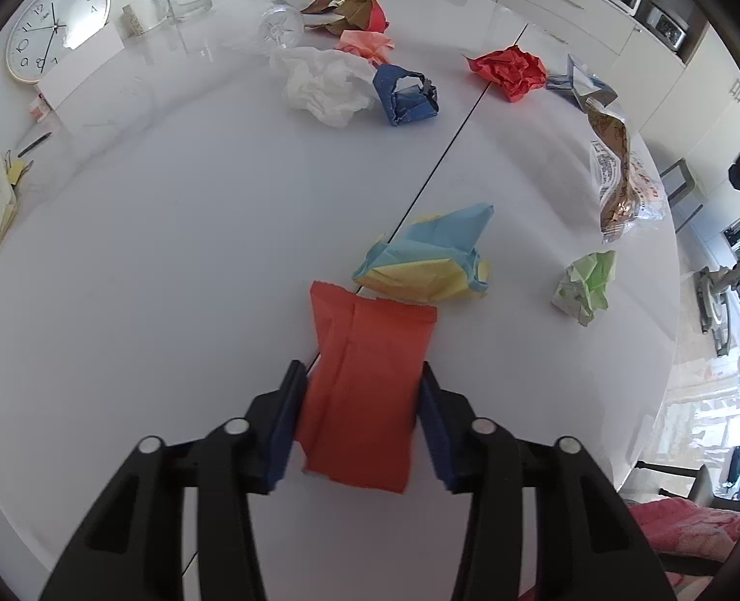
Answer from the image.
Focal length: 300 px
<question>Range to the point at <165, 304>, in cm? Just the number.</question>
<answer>12.9</answer>
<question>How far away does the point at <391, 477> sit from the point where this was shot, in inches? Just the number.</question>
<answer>3.8</answer>
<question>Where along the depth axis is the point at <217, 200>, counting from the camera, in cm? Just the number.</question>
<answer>14.9</answer>
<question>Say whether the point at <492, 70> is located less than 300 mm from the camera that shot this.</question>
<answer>Yes</answer>
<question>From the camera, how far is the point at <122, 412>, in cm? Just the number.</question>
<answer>11.0</answer>
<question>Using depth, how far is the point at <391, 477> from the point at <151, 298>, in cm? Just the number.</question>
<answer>14.6</answer>
